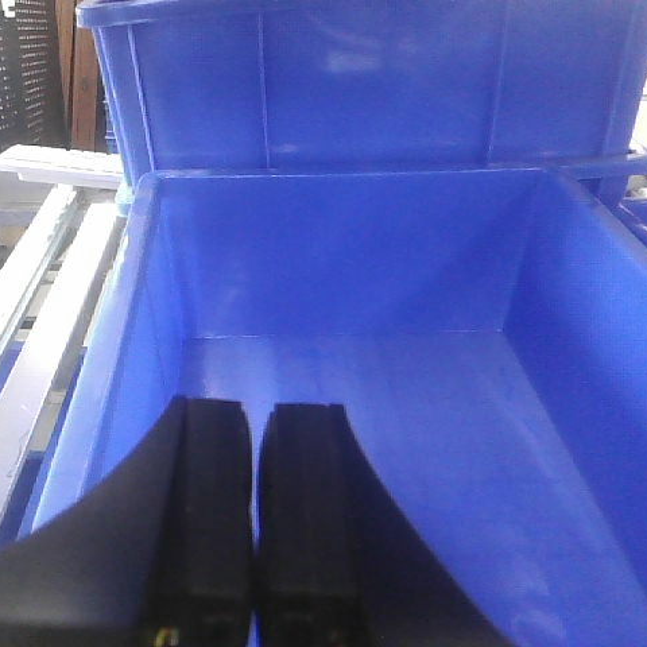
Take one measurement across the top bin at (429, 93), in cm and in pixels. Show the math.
Real span ≈ 43.5 cm
Opposite edges: (107, 93), (640, 93)
Span in the image = 640 - 107 = 533 px
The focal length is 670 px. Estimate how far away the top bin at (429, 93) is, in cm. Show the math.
Depth = focal length · real span / span in the image = 670 · 43.5 / 533 = 54.7 cm
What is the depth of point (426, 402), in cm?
55.6
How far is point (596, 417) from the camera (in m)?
0.473
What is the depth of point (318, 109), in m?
0.548
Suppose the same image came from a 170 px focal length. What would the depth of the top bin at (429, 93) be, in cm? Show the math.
Depth = focal length · real span / span in the image = 170 · 43.5 / 533 = 13.9 cm
